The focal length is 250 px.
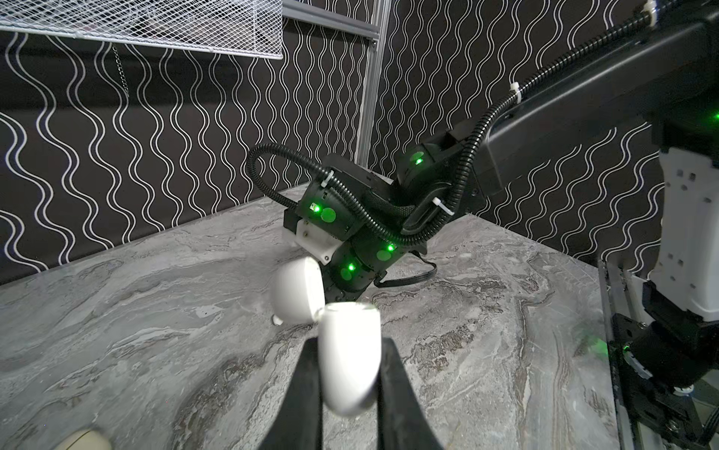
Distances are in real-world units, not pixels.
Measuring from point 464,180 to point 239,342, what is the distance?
33.1 cm

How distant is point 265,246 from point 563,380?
1.674 feet

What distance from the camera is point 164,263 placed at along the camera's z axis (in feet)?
1.399

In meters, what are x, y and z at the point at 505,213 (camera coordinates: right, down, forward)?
(0.435, 0.007, 0.718)

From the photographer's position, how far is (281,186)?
2.408ft

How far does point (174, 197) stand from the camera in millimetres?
526

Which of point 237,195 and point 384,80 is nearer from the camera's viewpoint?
point 237,195

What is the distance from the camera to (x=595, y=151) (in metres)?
0.554

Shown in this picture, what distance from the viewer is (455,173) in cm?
21.4

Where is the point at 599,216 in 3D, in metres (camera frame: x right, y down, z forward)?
(0.575, 0.012, 0.585)

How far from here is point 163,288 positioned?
0.387 meters

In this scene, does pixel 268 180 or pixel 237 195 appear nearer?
pixel 237 195

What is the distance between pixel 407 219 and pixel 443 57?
0.655 metres

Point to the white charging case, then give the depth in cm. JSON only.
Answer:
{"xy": [350, 374], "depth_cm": 7.1}

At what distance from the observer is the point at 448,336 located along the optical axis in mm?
380

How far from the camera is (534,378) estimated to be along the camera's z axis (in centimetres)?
34.2

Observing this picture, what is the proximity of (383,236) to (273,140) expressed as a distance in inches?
20.53

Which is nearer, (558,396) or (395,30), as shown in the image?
(558,396)
